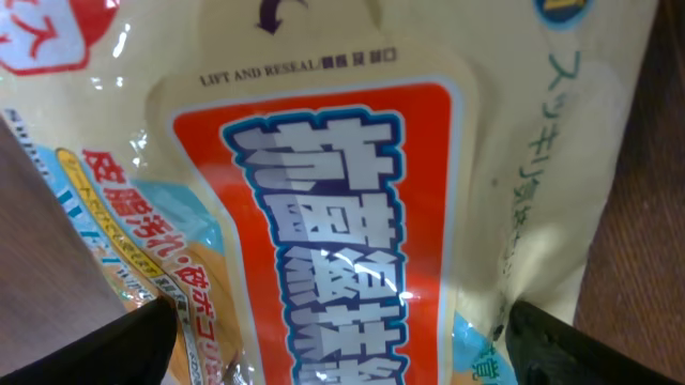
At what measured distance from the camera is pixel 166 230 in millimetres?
74

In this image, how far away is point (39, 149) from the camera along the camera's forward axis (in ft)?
0.22

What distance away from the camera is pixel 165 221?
7.2 centimetres

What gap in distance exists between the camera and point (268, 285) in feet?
0.26

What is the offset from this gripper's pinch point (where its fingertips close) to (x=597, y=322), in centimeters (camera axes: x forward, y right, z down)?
(1.8, 8.5, 0.8)

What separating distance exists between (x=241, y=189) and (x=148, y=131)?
0.76 inches

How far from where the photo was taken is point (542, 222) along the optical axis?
7.8cm

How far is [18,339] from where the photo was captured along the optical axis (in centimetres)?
13.0

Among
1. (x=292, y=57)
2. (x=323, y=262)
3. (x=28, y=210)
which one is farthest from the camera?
(x=28, y=210)

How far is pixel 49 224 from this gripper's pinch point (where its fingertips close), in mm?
97

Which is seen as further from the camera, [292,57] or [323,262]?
[323,262]

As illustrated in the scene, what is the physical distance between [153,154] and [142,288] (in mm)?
41

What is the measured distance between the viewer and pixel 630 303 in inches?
4.31

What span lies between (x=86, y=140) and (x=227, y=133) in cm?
2.8

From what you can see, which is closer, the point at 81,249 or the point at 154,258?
the point at 154,258

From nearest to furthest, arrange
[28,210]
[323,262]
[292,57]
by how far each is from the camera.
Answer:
[292,57] < [323,262] < [28,210]

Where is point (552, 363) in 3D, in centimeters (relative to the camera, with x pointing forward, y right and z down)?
(7.6, 4.7, 3.8)

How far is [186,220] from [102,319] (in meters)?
0.09

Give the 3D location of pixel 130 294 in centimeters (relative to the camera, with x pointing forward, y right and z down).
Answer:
(8.9, -5.4, 2.7)

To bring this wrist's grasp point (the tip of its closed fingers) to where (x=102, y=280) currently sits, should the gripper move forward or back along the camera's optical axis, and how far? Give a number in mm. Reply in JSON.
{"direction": "forward", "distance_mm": 23}

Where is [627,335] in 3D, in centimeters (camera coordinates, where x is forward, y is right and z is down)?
(11.4, 9.6, 4.8)

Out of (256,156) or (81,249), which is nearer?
(256,156)

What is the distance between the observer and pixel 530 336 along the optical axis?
83 millimetres

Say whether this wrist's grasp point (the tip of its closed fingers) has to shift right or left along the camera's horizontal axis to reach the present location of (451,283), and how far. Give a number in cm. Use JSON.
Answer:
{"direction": "right", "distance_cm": 2.5}

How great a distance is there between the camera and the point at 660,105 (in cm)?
8.6

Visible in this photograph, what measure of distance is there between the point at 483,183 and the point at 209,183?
0.172 feet
